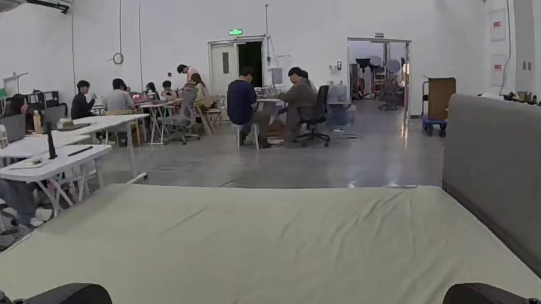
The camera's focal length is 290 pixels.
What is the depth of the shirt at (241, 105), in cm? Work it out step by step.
Physical span ≈ 66.6 cm
Opposite edges: (241, 80), (241, 125)
Span in pixels = 125 - 80 = 45 px
Depth = focal length · physical span / span in pixels = 290 · 66.6 / 45 = 429.2 cm
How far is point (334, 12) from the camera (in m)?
6.531
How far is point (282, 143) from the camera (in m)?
4.779
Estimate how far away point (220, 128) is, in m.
6.280
